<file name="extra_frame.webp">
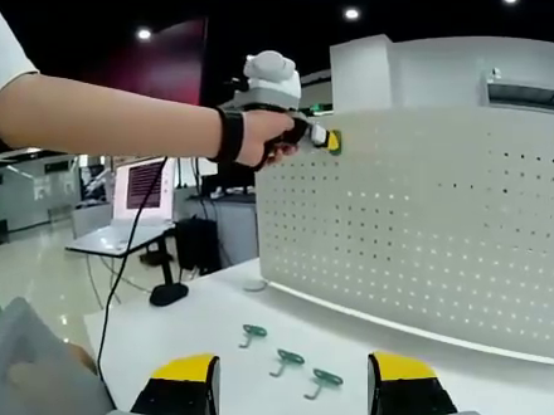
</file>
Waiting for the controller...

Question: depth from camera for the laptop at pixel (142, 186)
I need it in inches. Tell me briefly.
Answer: Depth: 33.8 inches.

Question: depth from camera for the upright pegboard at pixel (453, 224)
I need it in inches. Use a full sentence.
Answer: The camera is 12.7 inches from the upright pegboard at pixel (453, 224).

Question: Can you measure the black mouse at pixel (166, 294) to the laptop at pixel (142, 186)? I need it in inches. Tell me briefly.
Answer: It's about 18.9 inches.

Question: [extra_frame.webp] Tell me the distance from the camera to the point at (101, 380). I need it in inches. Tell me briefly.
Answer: Approximately 10.8 inches.

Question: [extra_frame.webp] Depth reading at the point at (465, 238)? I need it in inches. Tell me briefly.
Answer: I'd say 12.3 inches.

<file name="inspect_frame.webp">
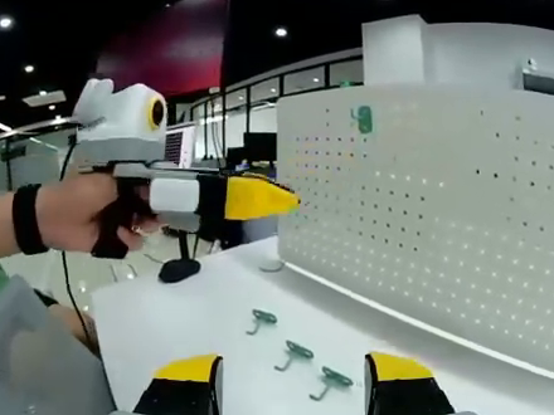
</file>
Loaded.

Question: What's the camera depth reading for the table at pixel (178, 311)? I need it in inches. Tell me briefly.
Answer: 16.5 inches from the camera.

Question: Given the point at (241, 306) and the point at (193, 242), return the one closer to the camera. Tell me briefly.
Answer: The point at (241, 306) is closer to the camera.

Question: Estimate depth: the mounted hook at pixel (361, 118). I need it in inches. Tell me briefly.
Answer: That's 15.4 inches.

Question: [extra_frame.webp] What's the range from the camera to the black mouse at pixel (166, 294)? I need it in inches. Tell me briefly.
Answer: 20.9 inches, roughly.

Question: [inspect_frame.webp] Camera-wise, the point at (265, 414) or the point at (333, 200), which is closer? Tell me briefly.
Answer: The point at (265, 414) is closer.

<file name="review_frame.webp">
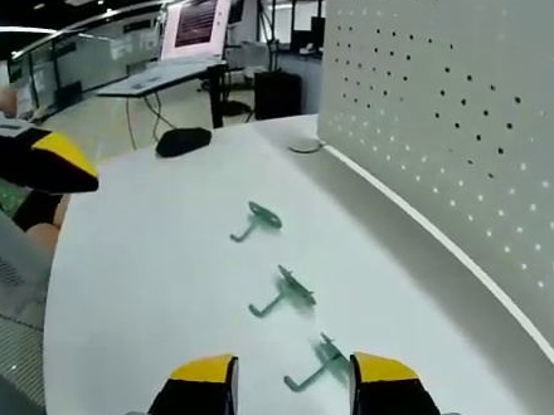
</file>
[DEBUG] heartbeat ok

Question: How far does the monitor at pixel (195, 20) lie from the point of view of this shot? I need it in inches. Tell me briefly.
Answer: About 23.7 inches from the camera.

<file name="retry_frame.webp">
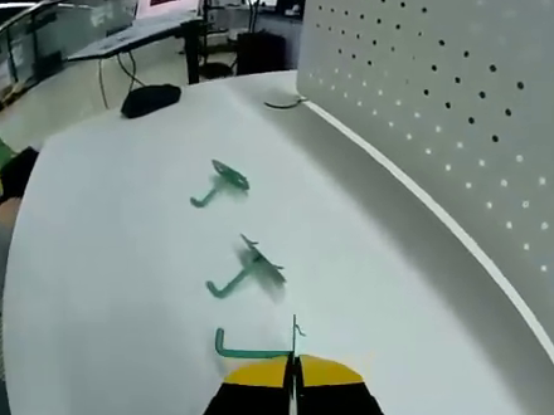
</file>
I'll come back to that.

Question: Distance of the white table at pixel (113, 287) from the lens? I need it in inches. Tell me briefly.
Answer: Somewhere near 6.4 inches.

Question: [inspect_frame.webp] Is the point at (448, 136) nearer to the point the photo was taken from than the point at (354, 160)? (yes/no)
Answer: yes

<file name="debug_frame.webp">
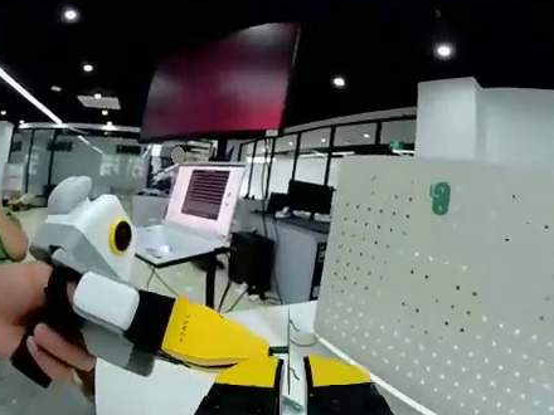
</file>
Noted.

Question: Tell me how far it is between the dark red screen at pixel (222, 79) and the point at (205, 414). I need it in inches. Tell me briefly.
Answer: 30.4 inches or so.

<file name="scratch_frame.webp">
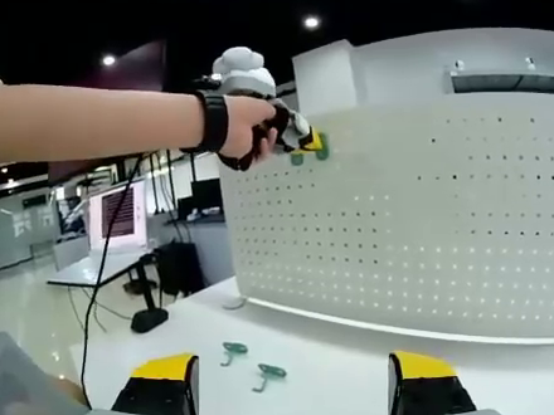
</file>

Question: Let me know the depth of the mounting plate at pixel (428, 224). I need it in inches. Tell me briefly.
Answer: That's 13.2 inches.

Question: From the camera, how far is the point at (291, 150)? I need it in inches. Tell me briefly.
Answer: 14.1 inches, roughly.

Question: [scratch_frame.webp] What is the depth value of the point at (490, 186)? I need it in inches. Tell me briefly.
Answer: 10.6 inches.

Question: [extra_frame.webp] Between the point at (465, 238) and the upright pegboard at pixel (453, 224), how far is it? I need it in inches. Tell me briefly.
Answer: Roughly 1.1 inches in a straight line.

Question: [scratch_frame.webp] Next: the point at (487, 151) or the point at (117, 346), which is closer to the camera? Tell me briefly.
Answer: Pretty sure it's the point at (487, 151).

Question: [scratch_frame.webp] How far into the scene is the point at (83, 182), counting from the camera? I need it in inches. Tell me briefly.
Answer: 178.0 inches.

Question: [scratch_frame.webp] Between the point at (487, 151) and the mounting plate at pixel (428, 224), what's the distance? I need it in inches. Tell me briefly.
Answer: That's roughly 5.4 inches.

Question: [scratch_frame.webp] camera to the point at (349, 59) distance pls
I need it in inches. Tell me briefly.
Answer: The depth is 96.3 inches.

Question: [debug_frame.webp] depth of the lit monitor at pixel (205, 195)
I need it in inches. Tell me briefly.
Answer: Somewhere near 32.9 inches.

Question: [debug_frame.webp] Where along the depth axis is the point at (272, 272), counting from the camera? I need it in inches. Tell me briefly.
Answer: The camera is 105.3 inches from the point at (272, 272).

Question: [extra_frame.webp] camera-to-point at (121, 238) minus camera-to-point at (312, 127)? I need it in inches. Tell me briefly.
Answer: Roughly 14.3 inches farther from the camera.

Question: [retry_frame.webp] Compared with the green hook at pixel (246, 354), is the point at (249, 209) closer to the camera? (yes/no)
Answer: no

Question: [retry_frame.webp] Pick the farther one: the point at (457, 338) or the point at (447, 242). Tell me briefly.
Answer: Farther: the point at (447, 242)

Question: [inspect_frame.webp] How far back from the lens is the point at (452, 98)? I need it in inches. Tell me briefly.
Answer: Somewhere near 10.7 inches.

